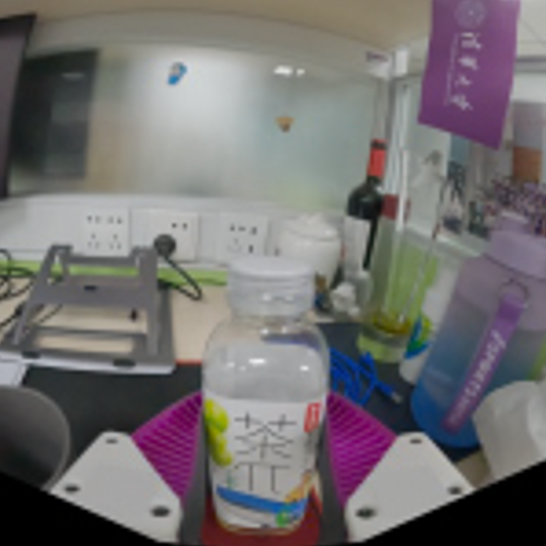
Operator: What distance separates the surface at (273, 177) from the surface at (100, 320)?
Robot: 36.3 centimetres
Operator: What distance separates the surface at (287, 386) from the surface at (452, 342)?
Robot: 21.5 centimetres
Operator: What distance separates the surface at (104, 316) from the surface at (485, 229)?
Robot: 51.4 centimetres
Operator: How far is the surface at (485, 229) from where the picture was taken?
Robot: 32.6 centimetres
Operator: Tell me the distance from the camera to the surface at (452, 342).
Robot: 25.0 centimetres
